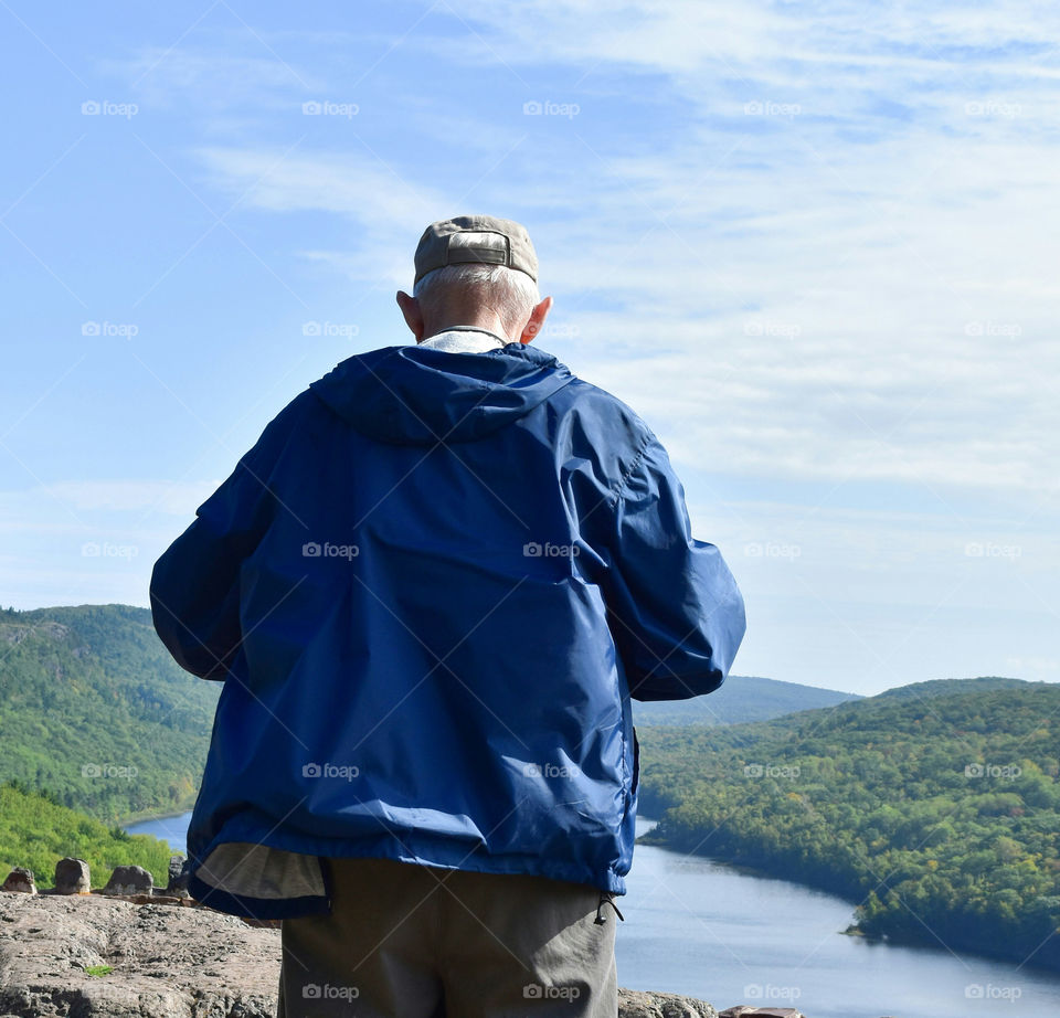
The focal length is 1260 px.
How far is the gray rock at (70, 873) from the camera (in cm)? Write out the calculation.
Endpoints: (68, 856), (68, 895)
Real span ~ 18.6 cm
Span in pixels = 895 - 856 = 39 px
Depth = focal length * real span / span in pixels = 1260 * 18.6 / 39 = 600.9 cm
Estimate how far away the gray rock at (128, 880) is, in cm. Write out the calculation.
Endpoints: (103, 888), (153, 888)
Real span ~ 23.7 cm
Span in pixels = 153 - 103 = 50 px
Depth = focal length * real span / span in pixels = 1260 * 23.7 / 50 = 597.2 cm
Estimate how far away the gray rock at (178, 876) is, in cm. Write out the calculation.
Endpoints: (177, 855), (176, 897)
Real span ~ 19.6 cm
Span in pixels = sqrt((177 - 176)**2 + (897 - 855)**2) = 42 px
Depth = focal length * real span / span in pixels = 1260 * 19.6 / 42 = 588.0 cm
